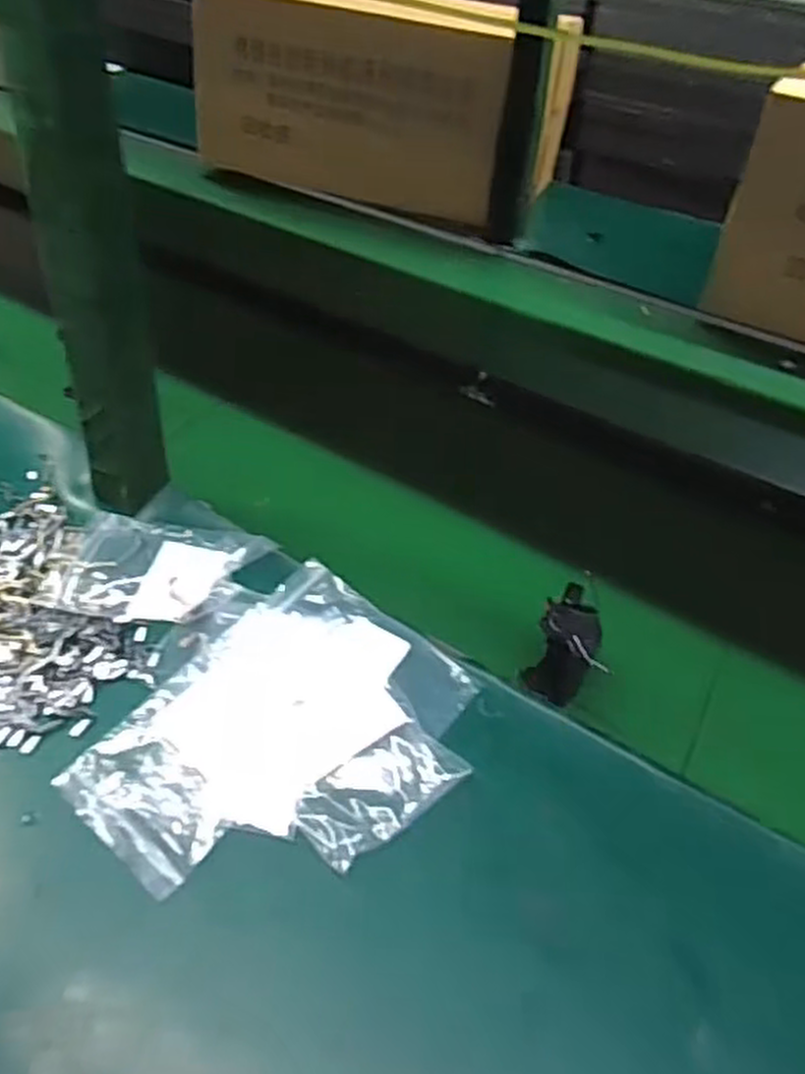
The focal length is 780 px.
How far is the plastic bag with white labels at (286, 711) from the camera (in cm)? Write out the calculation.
Opposite edges: (133, 875), (411, 634)
Real span ~ 22.5 cm
Span in pixels = sqrt((411 - 133)**2 + (875 - 634)**2) = 368 px
Distance from the camera = focal length * real span / span in pixels = 780 * 22.5 / 368 = 47.7 cm
